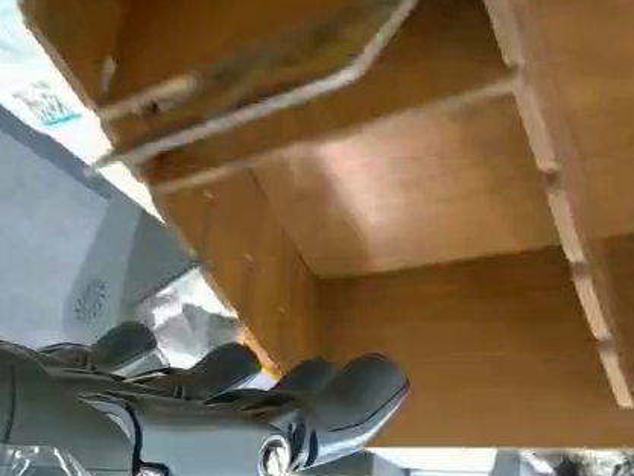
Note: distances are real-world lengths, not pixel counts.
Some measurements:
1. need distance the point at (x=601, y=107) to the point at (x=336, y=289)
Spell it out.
eleven centimetres
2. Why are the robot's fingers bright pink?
They aren't pink; they're dark grey.
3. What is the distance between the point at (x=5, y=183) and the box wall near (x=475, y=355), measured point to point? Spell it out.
one hundred eighty centimetres
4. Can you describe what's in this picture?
A dark grey robotic hand is next to a brown wooden box-like unit with inner panels, seen at a tilted angle, with a grey surface and some pale items on the left.
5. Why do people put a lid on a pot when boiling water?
A lid keeps the heat in, so the water boils faster.
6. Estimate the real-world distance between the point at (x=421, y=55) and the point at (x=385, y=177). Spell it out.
seven centimetres
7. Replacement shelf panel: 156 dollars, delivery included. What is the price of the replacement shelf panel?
The replacement shelf panel costs 156 dollars.
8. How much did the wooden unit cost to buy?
The photo can't tell me that.
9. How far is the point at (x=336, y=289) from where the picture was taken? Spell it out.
twenty-five centimetres
